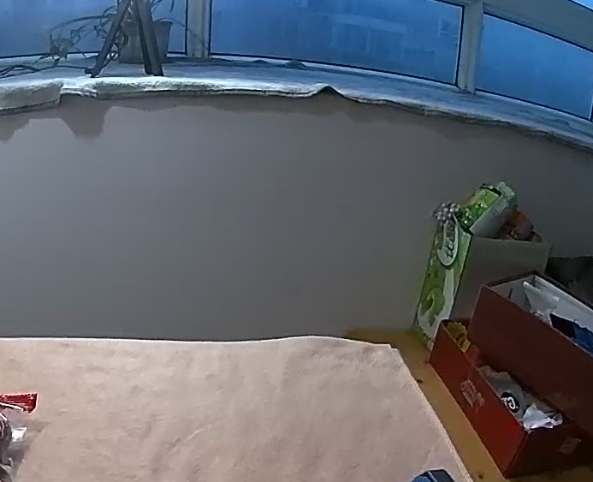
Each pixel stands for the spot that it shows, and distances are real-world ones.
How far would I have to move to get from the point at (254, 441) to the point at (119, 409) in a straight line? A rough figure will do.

~113 mm

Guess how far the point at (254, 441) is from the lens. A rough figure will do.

~384 mm

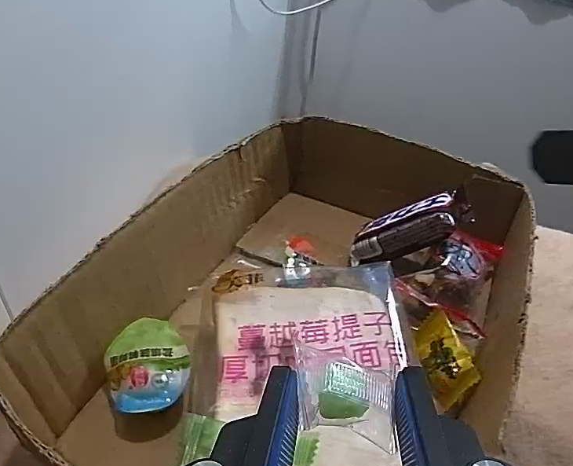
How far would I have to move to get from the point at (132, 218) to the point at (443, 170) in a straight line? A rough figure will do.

~197 mm

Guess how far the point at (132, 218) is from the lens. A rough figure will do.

~234 mm

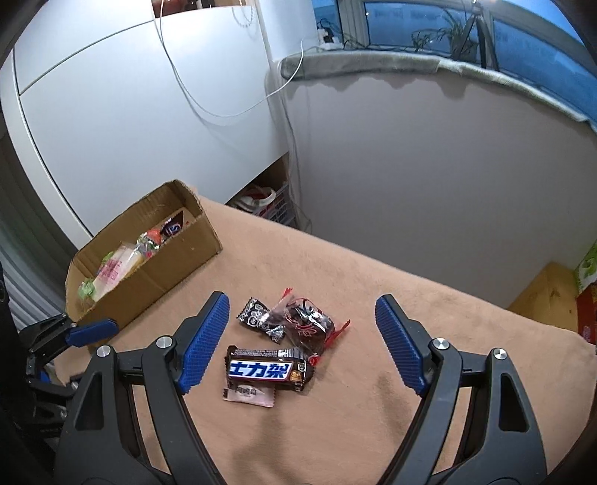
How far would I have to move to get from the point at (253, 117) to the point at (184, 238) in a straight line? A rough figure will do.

~516 mm

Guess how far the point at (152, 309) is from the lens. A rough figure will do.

~257 mm

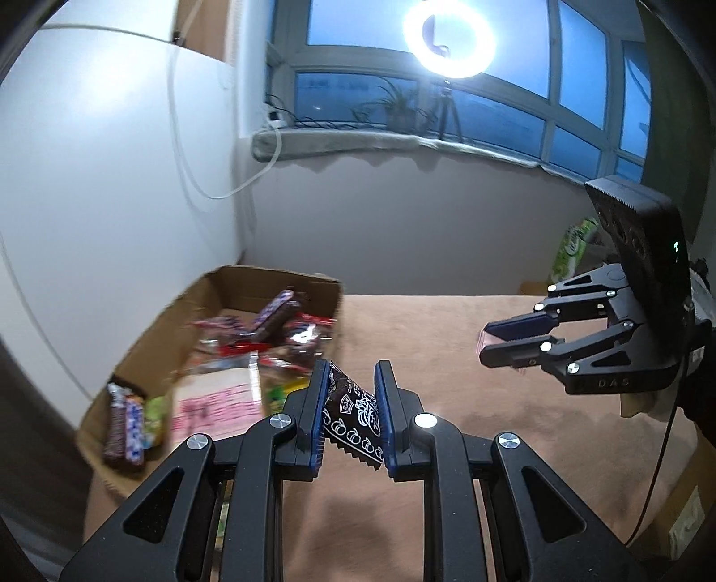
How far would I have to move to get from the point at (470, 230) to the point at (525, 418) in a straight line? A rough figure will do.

~685 mm

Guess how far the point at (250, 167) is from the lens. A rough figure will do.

~643 mm

